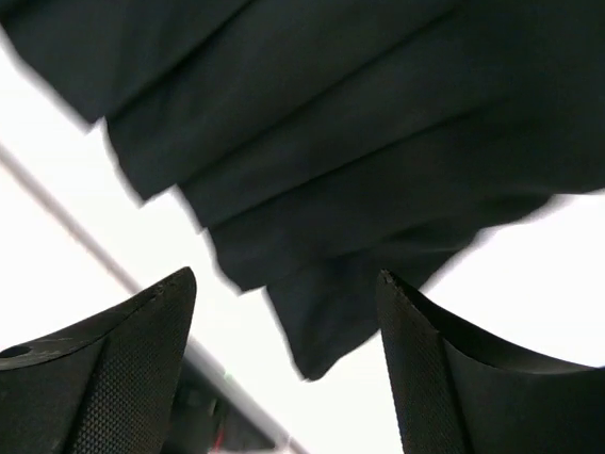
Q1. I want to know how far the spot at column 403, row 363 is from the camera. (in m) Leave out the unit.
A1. 0.108

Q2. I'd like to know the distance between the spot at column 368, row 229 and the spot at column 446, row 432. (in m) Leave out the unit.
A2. 0.170

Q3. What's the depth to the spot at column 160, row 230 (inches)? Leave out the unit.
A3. 12.0

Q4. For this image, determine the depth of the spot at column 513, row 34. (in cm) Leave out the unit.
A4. 17.9

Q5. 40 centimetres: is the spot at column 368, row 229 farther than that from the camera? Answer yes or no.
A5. No

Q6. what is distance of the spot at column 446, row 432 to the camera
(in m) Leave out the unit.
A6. 0.075

